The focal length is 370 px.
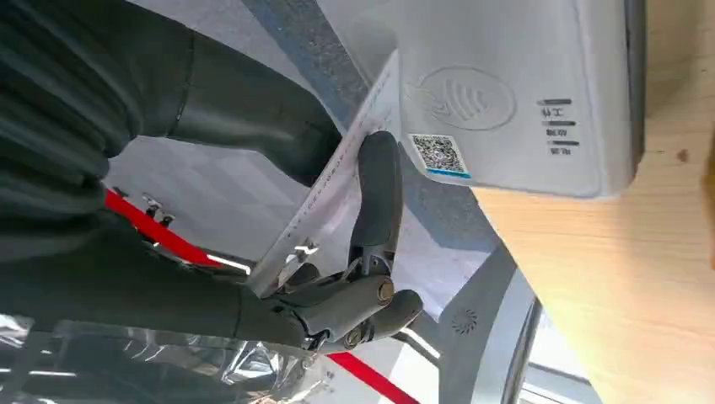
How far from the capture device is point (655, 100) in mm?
110

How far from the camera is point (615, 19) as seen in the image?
0.262ft

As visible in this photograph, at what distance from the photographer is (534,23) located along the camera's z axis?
83 mm
